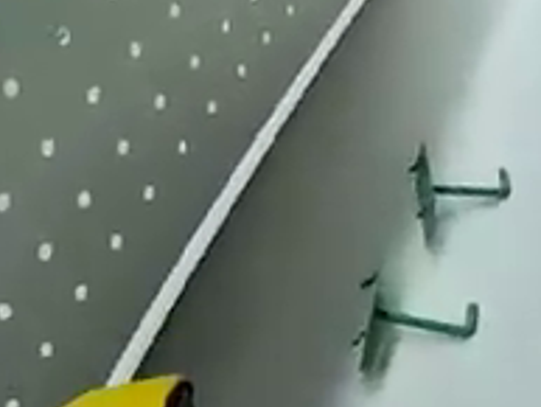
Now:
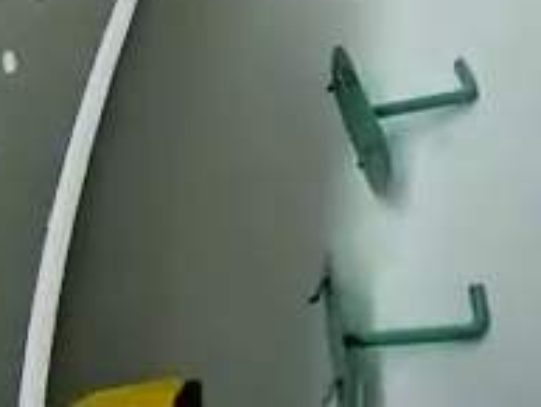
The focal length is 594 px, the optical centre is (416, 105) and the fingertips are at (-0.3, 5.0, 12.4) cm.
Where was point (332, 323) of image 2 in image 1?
[373, 299]
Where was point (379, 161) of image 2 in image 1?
[430, 219]
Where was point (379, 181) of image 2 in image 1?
[428, 230]
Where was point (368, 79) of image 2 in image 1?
[435, 169]
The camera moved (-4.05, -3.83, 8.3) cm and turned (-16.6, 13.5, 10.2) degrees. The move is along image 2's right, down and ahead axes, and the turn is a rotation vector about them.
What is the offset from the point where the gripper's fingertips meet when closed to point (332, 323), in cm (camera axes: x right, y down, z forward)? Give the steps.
Same point in image 1: (373, 299)
Lens distortion: large, but it mostly cancels out here
With the camera's turn undone = (373, 299) rotated by (16.6, -13.5, -10.2) degrees = (253, 141)
Shift in y = 141 - 323 = -182 px
Pixels from centre = 141 - 105 = 36 px
Depth = (focal length * move down - pixels from centre * move ahead) / shift = (594 * (-3.83) - 36 * 8.3) / (-182) = (-2275.02 - 298.8) / (-182) = -2573.82 / (-182) = 14.1 cm
Right of the camera ≈ -2.1 cm
Down from the camera ≈ 5.5 cm
From the fingertips = (right, down, depth) - fingertips = (-2.1, 5.5, 14.1) - (-0.3, 5.0, 12.4) = (-1.8, 0.5, 1.7) cm
Between the fingers? no
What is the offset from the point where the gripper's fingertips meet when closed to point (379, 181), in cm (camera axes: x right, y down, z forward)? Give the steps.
Same point in image 1: (428, 230)
Lens distortion: small
With the camera's turn undone = (428, 230) rotated by (16.6, -13.5, -10.2) degrees = (294, 65)
Shift in y = 65 - 181 = -116 px
Pixels from centre = 65 - 105 = -40 px
Depth = (focal length * move down - pixels from centre * move ahead) / shift = (594 * (-3.83) - (-40) * 8.3) / (-116) = (-2275.02 - (-332)) / (-116) = -1943.02 / (-116) = 16.8 cm
Right of the camera = (x - centre x) * depth / focal length = (379 - 416) * 16.8 / 594 = -1.0 cm
Down from the camera = (y - centre y) * depth / focal length = (181 - 105) * 16.8 / 594 = 2.1 cm
From the fingertips = (right, down, depth) - fingertips = (-1.0, 2.1, 16.8) - (-0.3, 5.0, 12.4) = (-0.7, -2.9, 4.4) cm
Between the fingers? no
